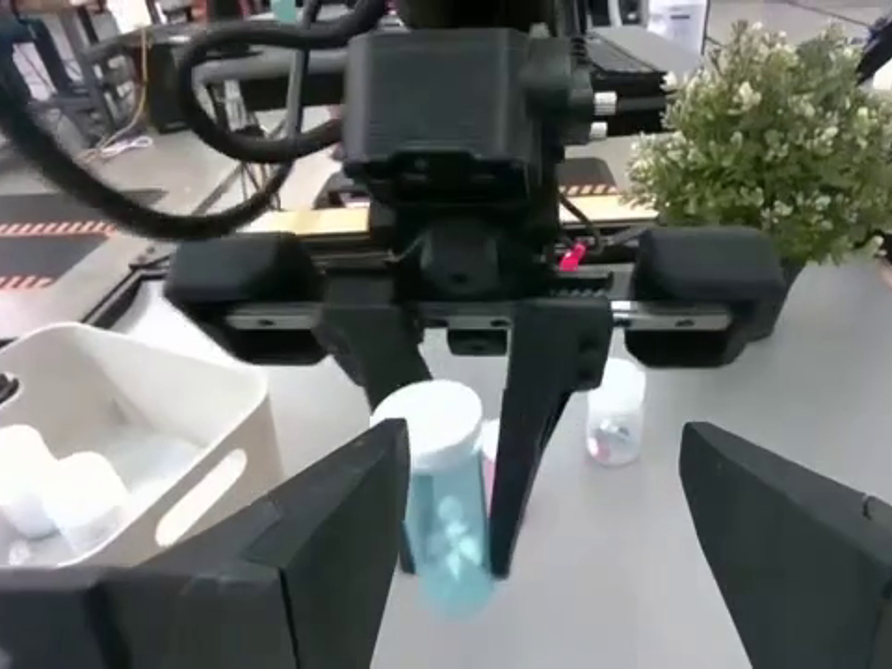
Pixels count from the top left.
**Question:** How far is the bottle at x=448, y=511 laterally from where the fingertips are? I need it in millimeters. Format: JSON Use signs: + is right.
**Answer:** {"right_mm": -21}

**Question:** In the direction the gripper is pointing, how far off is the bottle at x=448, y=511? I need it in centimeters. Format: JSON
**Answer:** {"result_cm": 2.8}

